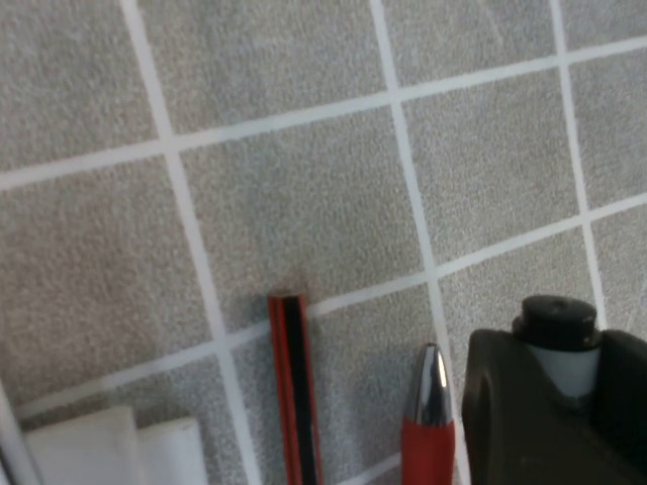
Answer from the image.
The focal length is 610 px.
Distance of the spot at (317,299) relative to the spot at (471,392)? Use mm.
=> The distance is about 35 millimeters.
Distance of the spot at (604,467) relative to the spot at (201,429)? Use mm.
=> The distance is about 74 millimeters.
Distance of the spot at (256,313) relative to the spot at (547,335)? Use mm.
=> The distance is about 55 millimeters.
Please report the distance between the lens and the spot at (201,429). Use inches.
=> Around 4.7 inches.
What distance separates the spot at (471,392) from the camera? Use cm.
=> Estimated at 11.6 centimeters.
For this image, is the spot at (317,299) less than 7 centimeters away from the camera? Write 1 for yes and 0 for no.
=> 0
